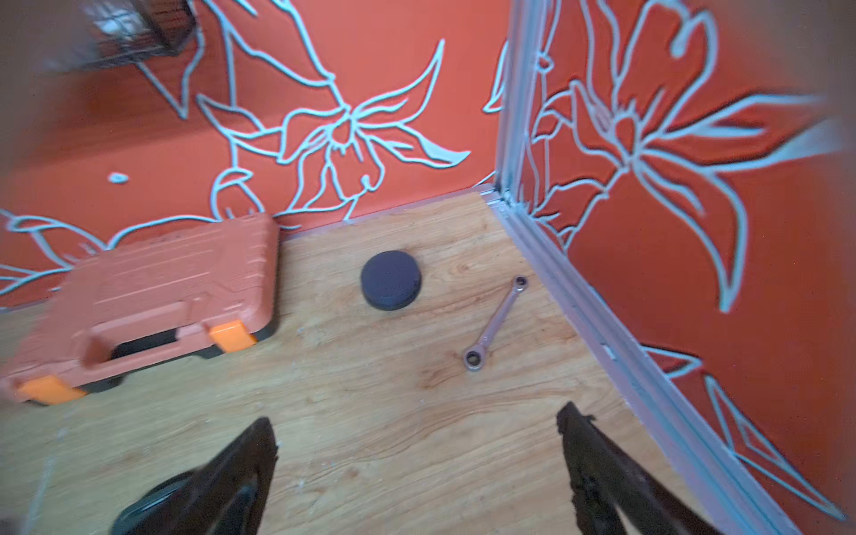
Distance from the claw tips to the dark round disc is estimated at 304 mm.
